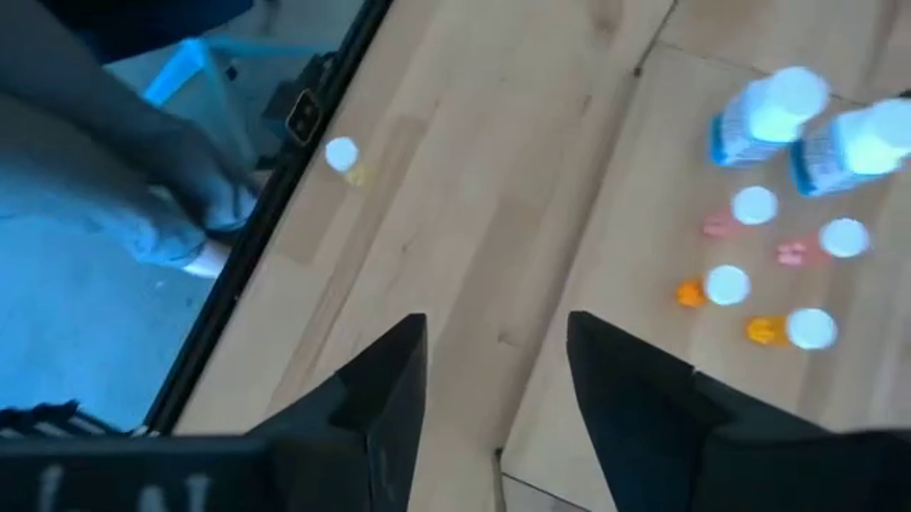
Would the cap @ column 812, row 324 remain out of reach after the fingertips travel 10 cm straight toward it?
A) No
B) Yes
B) Yes
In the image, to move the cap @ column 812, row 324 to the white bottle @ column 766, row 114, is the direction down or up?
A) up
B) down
A) up
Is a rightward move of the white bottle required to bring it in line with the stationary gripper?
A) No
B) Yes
A) No
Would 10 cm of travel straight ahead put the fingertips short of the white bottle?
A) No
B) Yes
B) Yes
